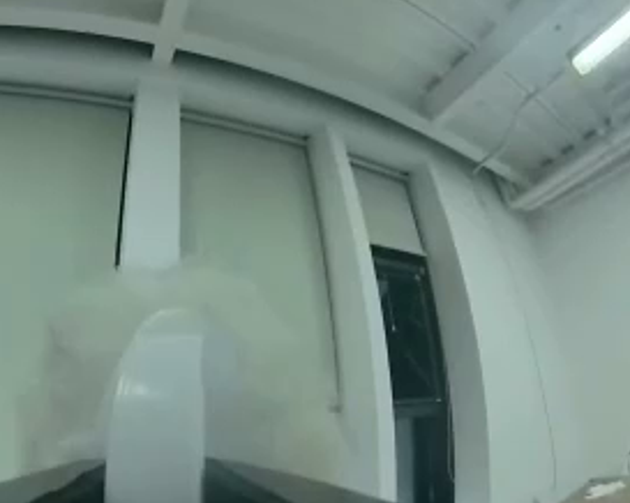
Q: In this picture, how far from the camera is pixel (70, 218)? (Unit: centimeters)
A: about 124.9 centimeters
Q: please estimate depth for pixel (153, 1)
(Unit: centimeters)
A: about 153.1 centimeters
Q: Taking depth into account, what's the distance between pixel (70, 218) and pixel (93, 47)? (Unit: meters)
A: about 1.010 meters
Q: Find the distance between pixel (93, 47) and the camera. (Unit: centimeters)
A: about 148.2 centimeters
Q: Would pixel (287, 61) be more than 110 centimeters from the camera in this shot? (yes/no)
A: yes
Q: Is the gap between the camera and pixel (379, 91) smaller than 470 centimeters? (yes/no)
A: yes
